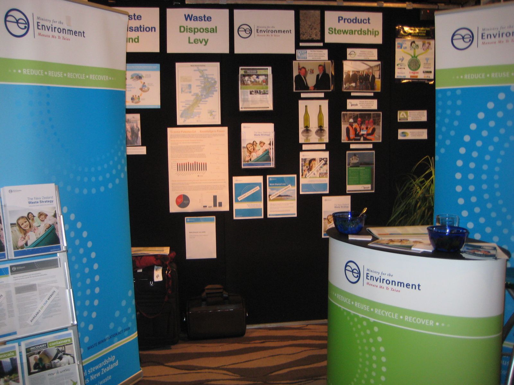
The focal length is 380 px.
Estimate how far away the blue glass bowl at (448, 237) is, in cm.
169.6
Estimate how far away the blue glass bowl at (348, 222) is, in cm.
205.7
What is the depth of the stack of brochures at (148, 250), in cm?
319.5
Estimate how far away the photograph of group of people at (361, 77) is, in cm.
338.1
